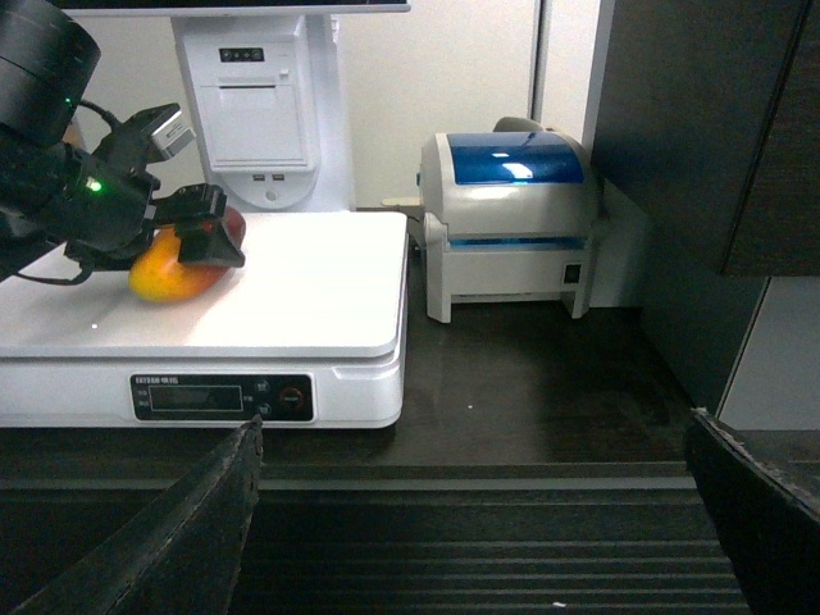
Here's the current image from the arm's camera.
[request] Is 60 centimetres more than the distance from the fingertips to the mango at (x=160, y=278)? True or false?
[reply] true
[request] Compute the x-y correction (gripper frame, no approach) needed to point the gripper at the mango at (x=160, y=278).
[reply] left 20.4 centimetres / down 9.6 centimetres
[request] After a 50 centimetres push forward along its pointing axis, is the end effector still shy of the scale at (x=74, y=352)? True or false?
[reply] false
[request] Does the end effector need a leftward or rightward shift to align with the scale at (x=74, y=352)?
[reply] left
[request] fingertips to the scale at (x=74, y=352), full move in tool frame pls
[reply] left 25.4 centimetres / down 13.2 centimetres / forward 22.1 centimetres
